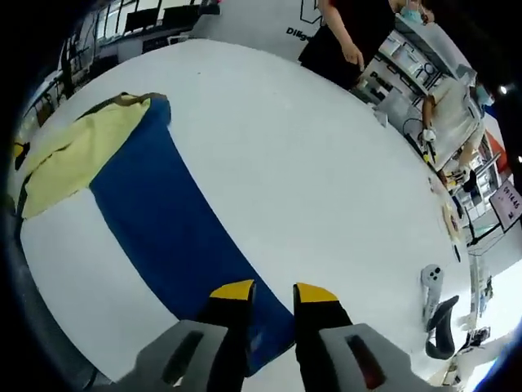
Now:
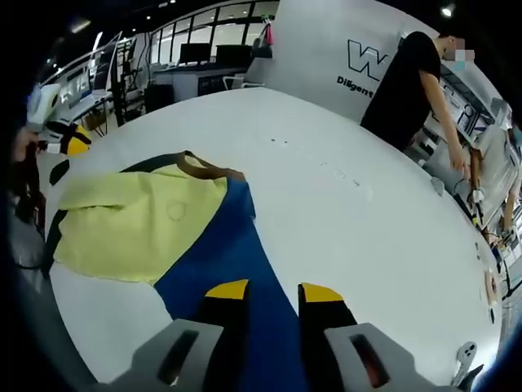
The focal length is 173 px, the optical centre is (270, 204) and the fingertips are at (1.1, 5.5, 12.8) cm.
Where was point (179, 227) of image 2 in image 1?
[112, 140]
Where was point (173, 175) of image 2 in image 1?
[111, 110]
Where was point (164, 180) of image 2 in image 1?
[104, 114]
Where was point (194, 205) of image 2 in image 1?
[124, 122]
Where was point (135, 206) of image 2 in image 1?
[81, 138]
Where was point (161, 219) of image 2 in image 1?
[99, 139]
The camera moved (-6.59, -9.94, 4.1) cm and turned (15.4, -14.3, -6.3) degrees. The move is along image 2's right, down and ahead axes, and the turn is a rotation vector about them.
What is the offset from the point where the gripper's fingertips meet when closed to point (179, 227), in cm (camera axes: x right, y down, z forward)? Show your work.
Same point in image 1: (112, 140)
Lens distortion: too large to triangulate
Estimated depth: about 20.2 cm
Right of the camera: about -11.9 cm
Down from the camera: about 3.0 cm
Offset = (right, down, depth) - fingertips = (-11.9, 3.0, 20.2) - (1.1, 5.5, 12.8) = (-13.0, -2.5, 7.4) cm
Between the fingers? no
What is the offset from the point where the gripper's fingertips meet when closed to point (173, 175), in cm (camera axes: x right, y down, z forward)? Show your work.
Same point in image 1: (111, 110)
Lens distortion: too large to triangulate
Estimated depth: about 25.9 cm
Right of the camera: about -16.7 cm
Down from the camera: about -4.8 cm
Offset = (right, down, depth) - fingertips = (-16.7, -4.8, 25.9) - (1.1, 5.5, 12.8) = (-17.8, -10.3, 13.1) cm
Between the fingers? no
